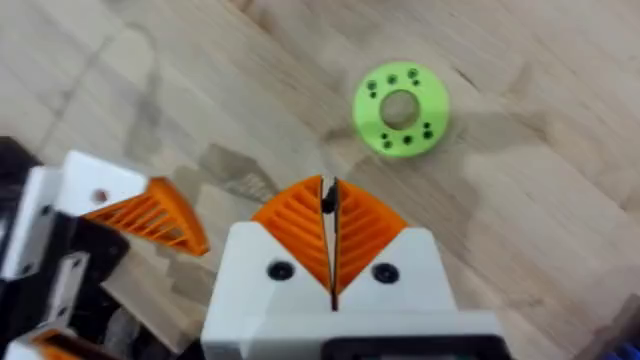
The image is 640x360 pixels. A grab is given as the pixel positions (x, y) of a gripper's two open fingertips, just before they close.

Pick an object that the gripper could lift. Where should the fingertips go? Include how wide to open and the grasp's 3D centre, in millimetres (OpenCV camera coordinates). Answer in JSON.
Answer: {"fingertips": [[398, 109], [437, 152]], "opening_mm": 56, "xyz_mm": [91, -42, 355]}

